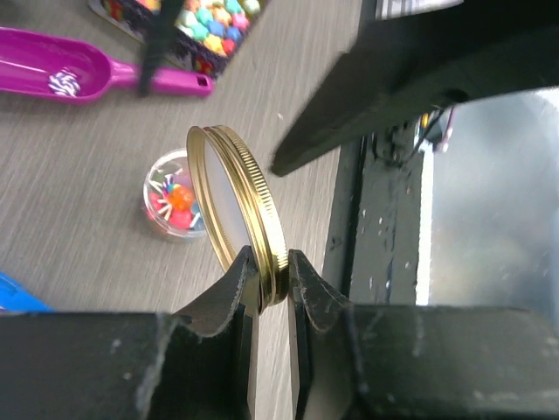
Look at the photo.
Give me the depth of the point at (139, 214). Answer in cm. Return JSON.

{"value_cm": 34.9}

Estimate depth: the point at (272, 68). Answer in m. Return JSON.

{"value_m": 0.471}

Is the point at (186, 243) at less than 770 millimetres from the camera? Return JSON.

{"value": true}

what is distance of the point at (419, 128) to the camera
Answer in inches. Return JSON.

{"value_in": 21.8}

